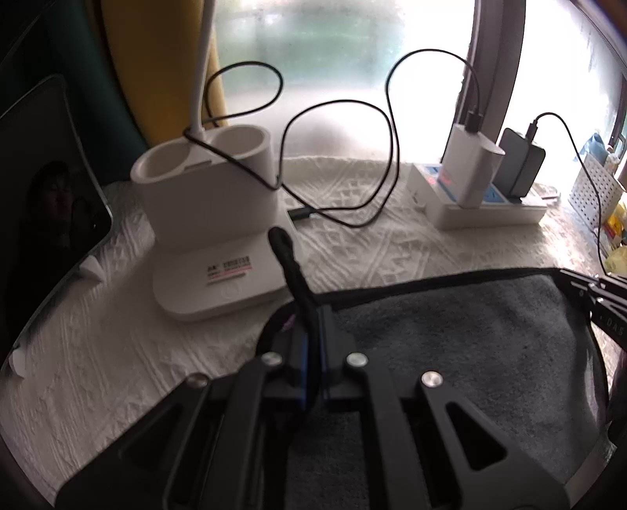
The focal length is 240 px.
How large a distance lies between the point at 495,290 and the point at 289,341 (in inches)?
5.71

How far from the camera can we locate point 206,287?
13.0cm

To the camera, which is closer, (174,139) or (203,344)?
(203,344)

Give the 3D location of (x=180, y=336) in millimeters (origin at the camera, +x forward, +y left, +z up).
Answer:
(120, 76, -47)

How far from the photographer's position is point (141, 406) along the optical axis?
0.089 meters

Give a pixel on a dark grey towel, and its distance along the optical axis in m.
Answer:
[451, 334], 0.116 m

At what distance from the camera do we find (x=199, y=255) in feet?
0.471

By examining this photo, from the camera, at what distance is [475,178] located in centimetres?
14.5

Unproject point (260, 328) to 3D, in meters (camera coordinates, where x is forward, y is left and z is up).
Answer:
(0.127, 0.029, -0.040)

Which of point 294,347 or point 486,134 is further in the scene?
point 486,134

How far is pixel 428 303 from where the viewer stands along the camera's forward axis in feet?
0.420

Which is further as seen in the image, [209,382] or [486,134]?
[486,134]

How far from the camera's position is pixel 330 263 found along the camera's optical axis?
0.516 ft

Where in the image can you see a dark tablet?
(47, 204)

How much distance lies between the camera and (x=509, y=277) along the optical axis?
13.8 cm

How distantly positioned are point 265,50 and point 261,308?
1.026 ft

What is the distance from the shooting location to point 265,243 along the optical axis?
15.3cm

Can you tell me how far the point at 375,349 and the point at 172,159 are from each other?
0.160m

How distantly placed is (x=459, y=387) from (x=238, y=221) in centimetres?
16.1
